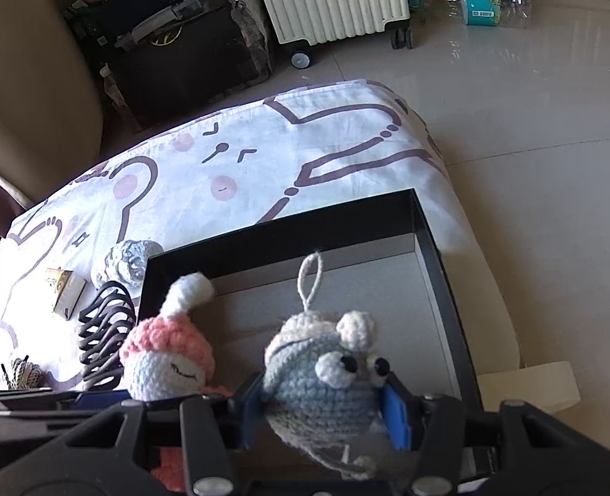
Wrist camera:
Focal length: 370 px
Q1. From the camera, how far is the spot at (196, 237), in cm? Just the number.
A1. 35.9

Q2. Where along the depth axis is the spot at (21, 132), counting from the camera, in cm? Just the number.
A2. 58.0

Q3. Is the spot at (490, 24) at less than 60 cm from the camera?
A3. no

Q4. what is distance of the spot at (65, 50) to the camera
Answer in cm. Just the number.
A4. 77.3

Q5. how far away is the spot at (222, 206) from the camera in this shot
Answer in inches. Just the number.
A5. 14.9

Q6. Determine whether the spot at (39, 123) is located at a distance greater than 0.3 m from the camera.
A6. yes

